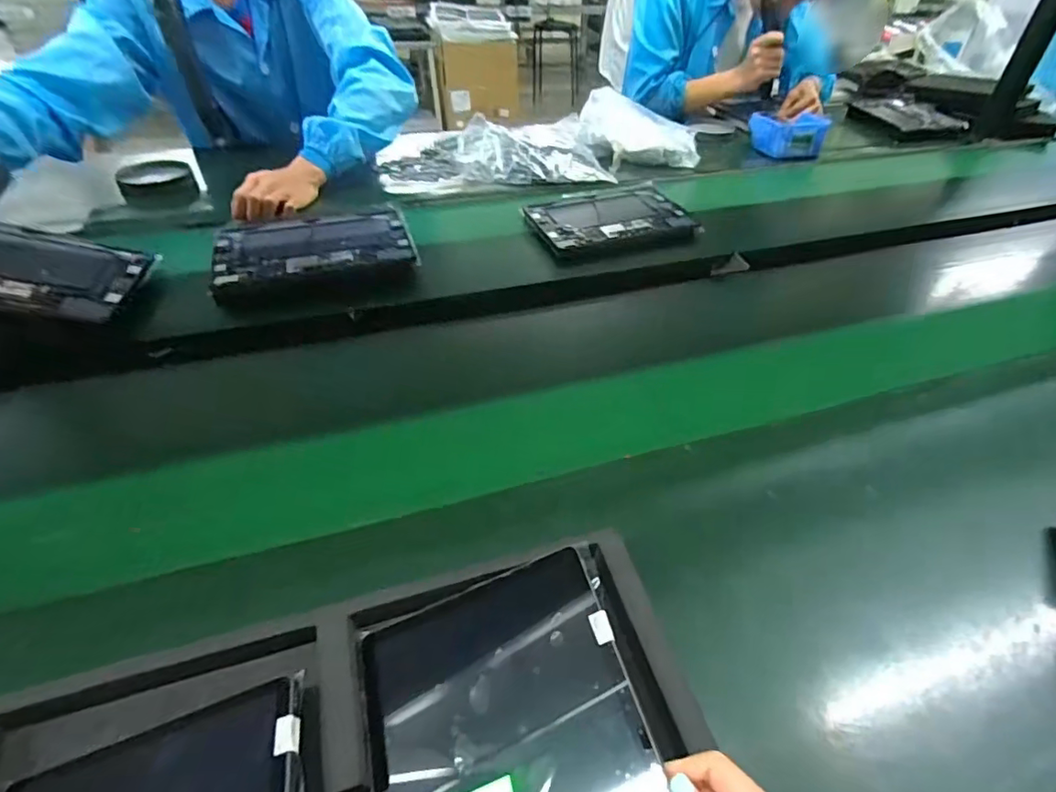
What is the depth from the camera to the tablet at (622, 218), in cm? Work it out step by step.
Edge pixels: (534, 234), (685, 209)
True size across the view ~ 25.5 cm
Size in pixels = sqrt((685 - 534)**2 + (234 - 209)**2) = 153 px
Focal length ~ 540 px
Distance from the camera = focal length * true size / size in pixels = 540 * 25.5 / 153 = 90.0 cm
